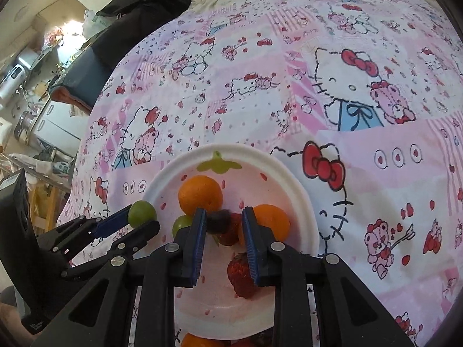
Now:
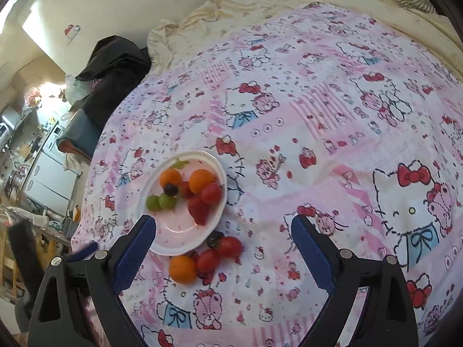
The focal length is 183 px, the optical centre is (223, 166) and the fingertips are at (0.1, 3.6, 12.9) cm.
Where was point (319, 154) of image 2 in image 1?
[446, 241]
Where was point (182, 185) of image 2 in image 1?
[223, 222]
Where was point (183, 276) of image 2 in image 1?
out of view
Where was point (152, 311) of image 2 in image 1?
out of view
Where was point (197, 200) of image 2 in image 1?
[243, 264]
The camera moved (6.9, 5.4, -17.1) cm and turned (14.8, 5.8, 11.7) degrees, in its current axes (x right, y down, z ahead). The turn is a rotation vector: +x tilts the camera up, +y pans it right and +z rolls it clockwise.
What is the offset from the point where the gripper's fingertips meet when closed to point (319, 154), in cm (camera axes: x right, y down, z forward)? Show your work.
Same point in image 1: (446, 241)
Lens distortion: too large to triangulate
Depth ≈ 22.6 cm
Right of the camera ≈ 13.4 cm
Down from the camera ≈ -1.6 cm
Offset = (right, down, depth) - fingertips = (13.4, -1.6, 22.6) - (0.1, 3.6, 12.9) = (13.3, -5.2, 9.7) cm
If I closed now, would that point be between the fingertips? no
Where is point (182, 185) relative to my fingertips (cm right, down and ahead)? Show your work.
Same point in image 1: (223, 222)
Lens distortion: small
With the camera's turn undone = (223, 222) rotated by (-14.8, -5.8, -11.7) degrees = (221, 280)
Shift in y = 280 - 185 = 95 px
Pixels from centre = 280 - 166 = 114 px
Depth = (focal length × move down - pixels from centre × move ahead) / shift = (183 × 5.4 - 114 × (-17.1)) / 95 = (988.2 - (-1949.4)) / 95 = 2937.6 / 95 = 30.9 cm
Right of the camera = (x - centre x) × depth / focal length = (182 - 223) × 30.9 / 183 = -6.9 cm
Down from the camera = (y - centre y) × depth / focal length = (185 - 166) × 30.9 / 183 = 3.2 cm
Offset = (right, down, depth) - fingertips = (-6.9, 3.2, 30.9) - (0.1, 3.6, 12.9) = (-7.0, -0.4, 18.0) cm
If I closed now, would that point be between the fingertips? no
